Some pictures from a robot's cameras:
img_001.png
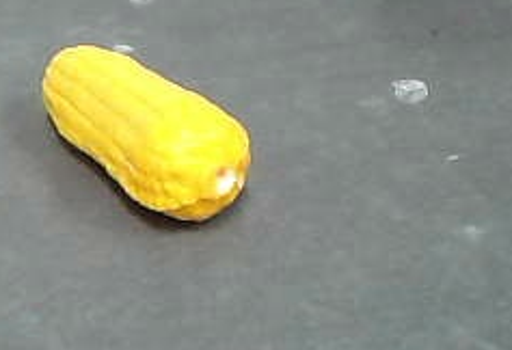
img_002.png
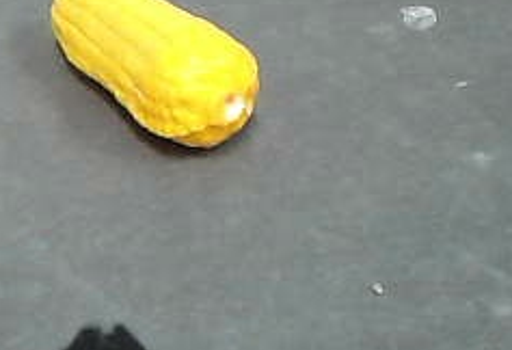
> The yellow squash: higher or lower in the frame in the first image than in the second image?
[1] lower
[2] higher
[1]
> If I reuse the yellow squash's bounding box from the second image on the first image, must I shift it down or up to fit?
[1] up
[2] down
[2]
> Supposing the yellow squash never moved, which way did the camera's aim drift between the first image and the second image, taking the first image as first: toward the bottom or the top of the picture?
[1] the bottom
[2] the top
[1]
